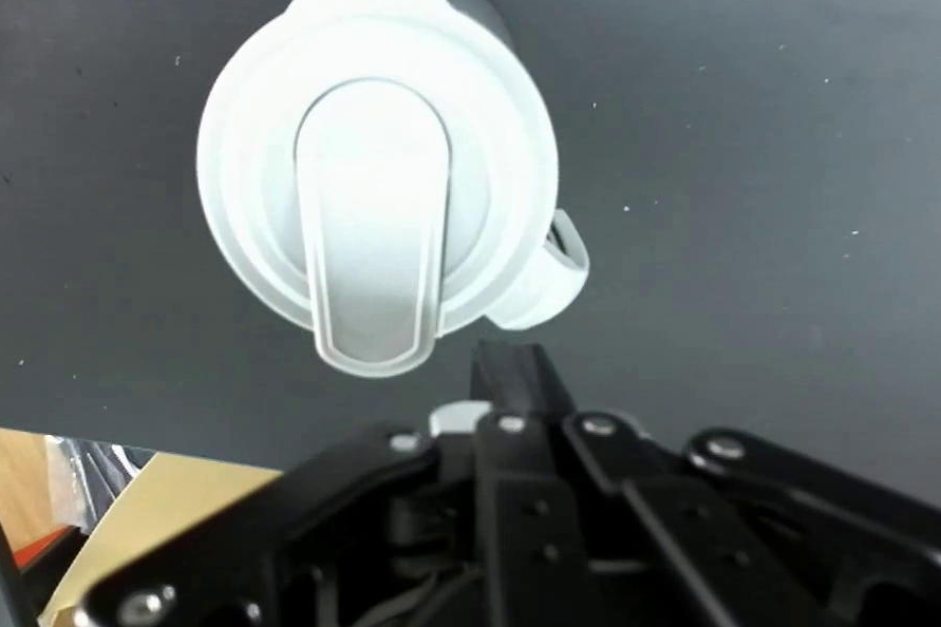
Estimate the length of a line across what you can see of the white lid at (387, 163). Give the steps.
Physical size ≈ 8.5 cm
Endpoints: (212, 229), (544, 105)
Apparent size = √((544 - 212)² + (229 - 105)²) = 354 px
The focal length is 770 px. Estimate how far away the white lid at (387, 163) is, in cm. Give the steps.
Distance from the camera = focal length × physical size / apparent size = 770 × 8.5 / 354 = 18.5 cm
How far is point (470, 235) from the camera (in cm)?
18.8
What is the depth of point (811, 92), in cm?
38.7
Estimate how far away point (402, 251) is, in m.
0.186
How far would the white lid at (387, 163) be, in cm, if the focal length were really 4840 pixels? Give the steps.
Distance from the camera = focal length × physical size / apparent size = 4840 × 8.5 / 354 = 116.2 cm
